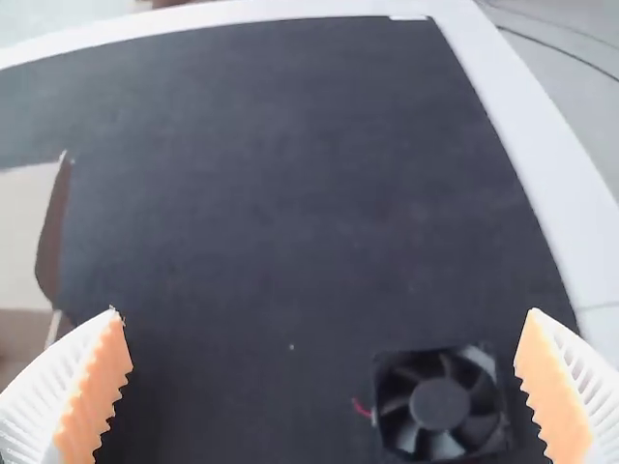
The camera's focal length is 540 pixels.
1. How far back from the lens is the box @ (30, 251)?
about 337 millimetres
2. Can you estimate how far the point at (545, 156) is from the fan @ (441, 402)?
about 380 millimetres
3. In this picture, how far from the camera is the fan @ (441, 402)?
about 345 millimetres
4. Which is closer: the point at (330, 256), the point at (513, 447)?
the point at (513, 447)
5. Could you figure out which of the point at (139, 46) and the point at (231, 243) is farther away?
the point at (139, 46)
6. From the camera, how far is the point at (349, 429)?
about 367 millimetres
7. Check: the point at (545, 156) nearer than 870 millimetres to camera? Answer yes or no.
yes
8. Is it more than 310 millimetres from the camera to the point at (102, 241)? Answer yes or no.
yes
